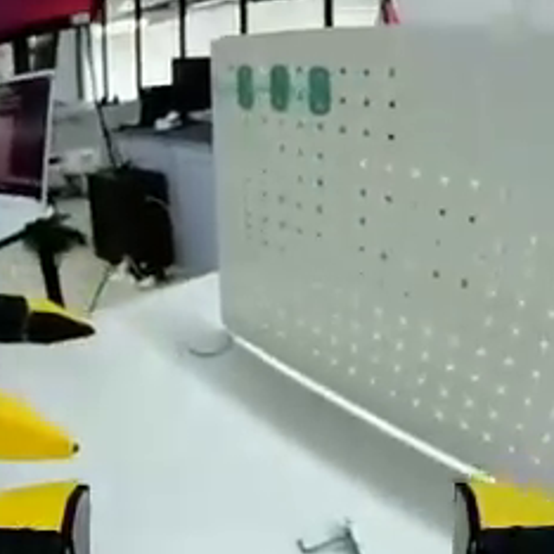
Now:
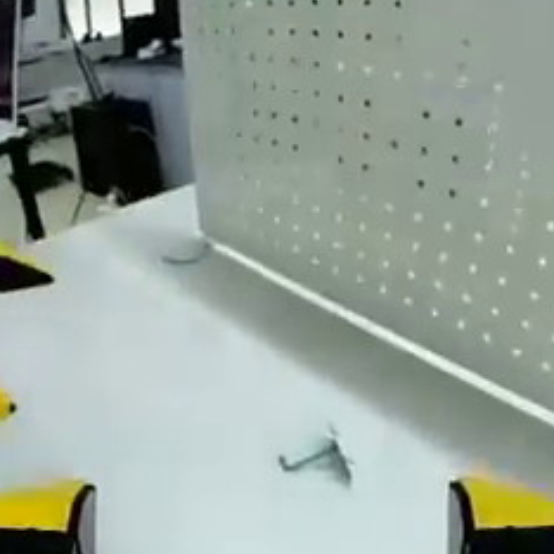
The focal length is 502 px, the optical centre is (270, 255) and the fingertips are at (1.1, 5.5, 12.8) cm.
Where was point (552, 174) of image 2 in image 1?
[553, 271]
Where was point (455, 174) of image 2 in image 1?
[465, 285]
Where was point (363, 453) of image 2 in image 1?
[374, 538]
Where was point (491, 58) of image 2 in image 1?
[501, 171]
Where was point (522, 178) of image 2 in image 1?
[526, 279]
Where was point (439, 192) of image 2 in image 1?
[450, 303]
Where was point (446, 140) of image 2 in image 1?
[457, 256]
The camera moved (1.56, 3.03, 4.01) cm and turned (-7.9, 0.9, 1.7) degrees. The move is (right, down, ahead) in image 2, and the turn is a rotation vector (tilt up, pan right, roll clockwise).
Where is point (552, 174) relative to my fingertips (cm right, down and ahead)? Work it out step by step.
Same point in image 1: (553, 271)
Lens distortion: too large to triangulate
Depth by eye ≈ 27.3 cm
Right of the camera ≈ 17.5 cm
Down from the camera ≈ -5.0 cm
From the fingertips = (right, down, depth) − fingertips = (17.5, -5.0, 27.3) − (1.1, 5.5, 12.8) = (16.4, -10.5, 14.5) cm
Between the fingers? no
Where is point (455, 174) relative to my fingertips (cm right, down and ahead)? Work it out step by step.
Same point in image 1: (465, 285)
Lens distortion: too large to triangulate
Depth by eye ≈ 32.8 cm
Right of the camera ≈ 12.8 cm
Down from the camera ≈ -5.6 cm
From the fingertips = (right, down, depth) − fingertips = (12.8, -5.6, 32.8) − (1.1, 5.5, 12.8) = (11.7, -11.1, 20.0) cm
Between the fingers? no
